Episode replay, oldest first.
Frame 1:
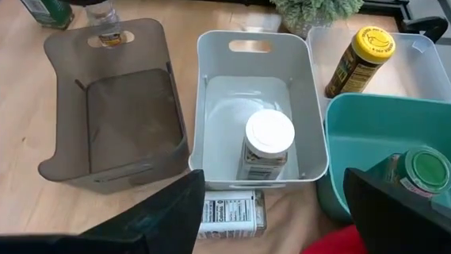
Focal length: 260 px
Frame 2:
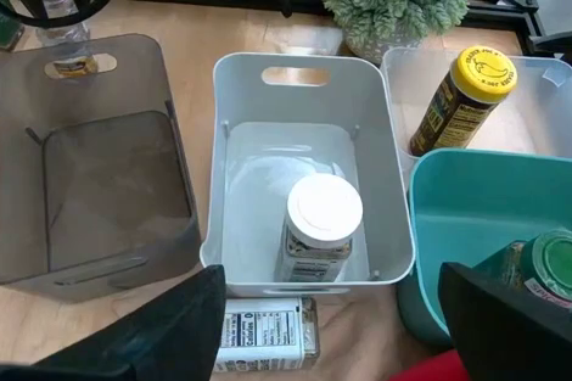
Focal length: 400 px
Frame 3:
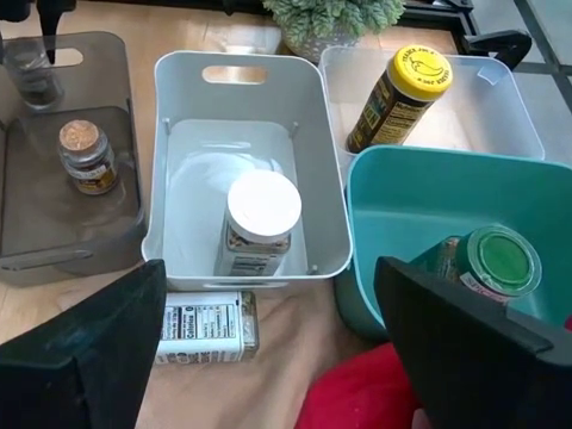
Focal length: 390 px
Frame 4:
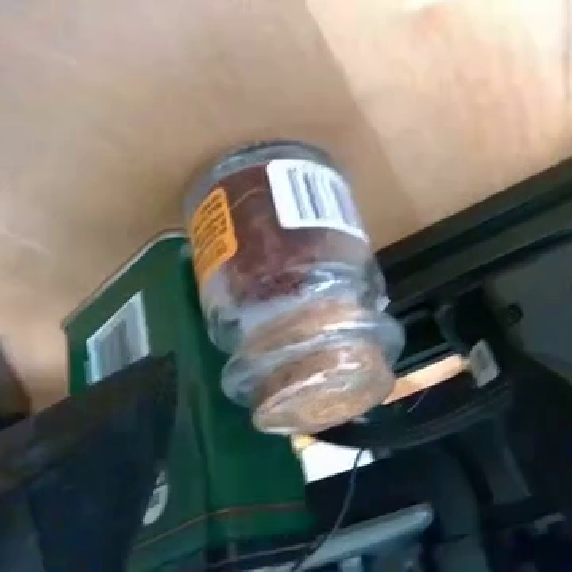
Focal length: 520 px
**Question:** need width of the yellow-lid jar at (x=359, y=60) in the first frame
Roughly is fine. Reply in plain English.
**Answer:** Best guess: 47 mm.

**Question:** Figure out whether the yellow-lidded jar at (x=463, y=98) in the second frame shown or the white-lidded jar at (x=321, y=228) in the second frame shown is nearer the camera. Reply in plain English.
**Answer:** The white-lidded jar sits closer.

